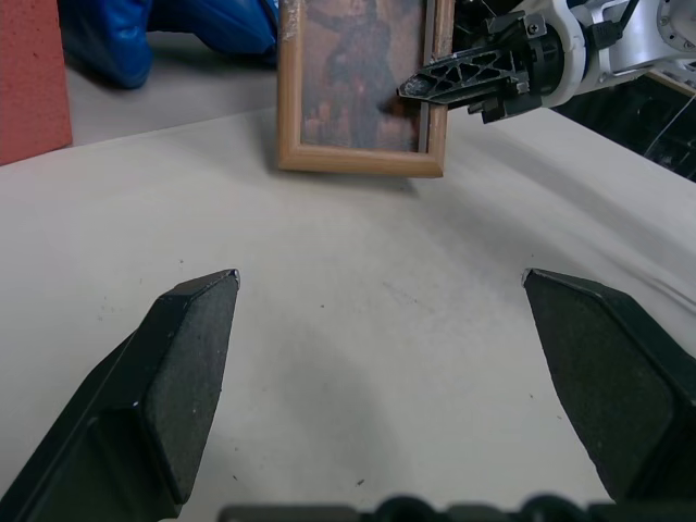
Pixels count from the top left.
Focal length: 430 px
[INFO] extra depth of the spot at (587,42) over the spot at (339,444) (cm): 11.1
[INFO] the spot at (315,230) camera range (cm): 26.8
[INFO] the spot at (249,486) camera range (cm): 14.6
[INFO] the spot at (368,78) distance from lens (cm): 29.7
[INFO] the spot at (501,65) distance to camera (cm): 28.5
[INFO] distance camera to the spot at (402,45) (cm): 30.0
